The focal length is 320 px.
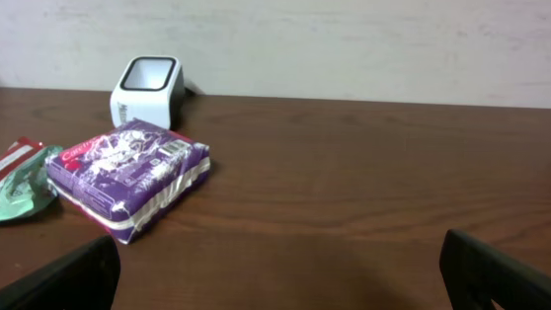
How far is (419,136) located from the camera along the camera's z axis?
0.49m

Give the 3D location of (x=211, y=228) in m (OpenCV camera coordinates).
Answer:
(-0.064, 0.074, 0.325)

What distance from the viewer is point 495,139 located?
1.605 feet

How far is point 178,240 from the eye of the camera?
0.31 metres

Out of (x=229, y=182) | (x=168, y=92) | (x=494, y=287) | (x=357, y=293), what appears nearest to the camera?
(x=494, y=287)

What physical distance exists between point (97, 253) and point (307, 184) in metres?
0.32

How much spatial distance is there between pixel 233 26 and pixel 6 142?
0.39m

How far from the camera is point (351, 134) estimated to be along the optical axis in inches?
19.39

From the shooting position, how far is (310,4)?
0.52m

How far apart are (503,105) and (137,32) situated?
0.68 meters

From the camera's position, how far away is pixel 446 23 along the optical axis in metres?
0.52

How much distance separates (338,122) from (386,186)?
0.17 metres

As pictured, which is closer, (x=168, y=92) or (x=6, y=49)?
(x=168, y=92)

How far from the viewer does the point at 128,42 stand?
1.856 feet

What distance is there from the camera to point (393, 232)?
0.32 m

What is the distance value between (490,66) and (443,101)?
93 mm

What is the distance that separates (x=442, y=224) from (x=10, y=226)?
442 millimetres

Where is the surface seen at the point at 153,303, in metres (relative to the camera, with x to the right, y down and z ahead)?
(-0.097, 0.118, 0.256)

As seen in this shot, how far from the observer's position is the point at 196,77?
596mm

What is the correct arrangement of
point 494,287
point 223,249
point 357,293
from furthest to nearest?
point 223,249, point 357,293, point 494,287

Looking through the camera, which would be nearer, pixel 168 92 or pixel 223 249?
pixel 223 249

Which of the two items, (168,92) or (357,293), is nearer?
(357,293)

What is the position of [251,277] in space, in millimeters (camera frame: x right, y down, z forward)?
(-21, 106, 278)
